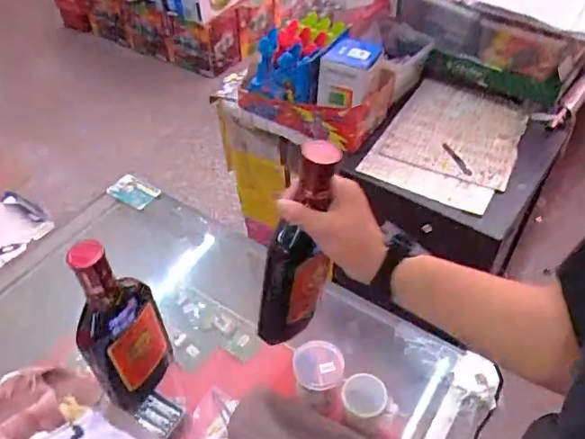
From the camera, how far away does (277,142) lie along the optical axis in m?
1.344

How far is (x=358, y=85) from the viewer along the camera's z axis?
112.7 cm

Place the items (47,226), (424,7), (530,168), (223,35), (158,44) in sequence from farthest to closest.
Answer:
1. (223,35)
2. (158,44)
3. (47,226)
4. (424,7)
5. (530,168)

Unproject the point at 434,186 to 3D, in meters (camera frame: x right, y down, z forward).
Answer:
(0.309, -0.072, 1.136)

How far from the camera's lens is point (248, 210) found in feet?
5.164

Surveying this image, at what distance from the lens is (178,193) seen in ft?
6.619

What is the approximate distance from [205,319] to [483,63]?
0.958m

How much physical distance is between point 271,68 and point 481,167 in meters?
0.532

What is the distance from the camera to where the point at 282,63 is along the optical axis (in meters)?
1.169

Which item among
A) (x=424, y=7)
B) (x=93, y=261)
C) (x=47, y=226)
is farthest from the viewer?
(x=47, y=226)

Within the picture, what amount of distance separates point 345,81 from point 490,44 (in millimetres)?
476

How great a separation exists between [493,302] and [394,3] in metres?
1.040

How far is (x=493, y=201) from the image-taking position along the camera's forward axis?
1098 millimetres

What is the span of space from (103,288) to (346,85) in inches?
29.78

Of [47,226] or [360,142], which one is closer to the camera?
[360,142]

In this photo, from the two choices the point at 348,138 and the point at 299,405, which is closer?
the point at 299,405

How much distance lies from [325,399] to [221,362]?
0.216m

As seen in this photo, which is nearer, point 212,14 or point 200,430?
point 200,430

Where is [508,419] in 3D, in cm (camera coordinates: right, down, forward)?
(27.1, 25.1, 65.2)

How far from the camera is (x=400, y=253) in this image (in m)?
0.515

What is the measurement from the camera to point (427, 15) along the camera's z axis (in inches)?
53.31

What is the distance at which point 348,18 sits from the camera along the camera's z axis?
4.037 feet

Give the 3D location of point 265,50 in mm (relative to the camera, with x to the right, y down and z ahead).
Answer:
(-59, -375, 1157)
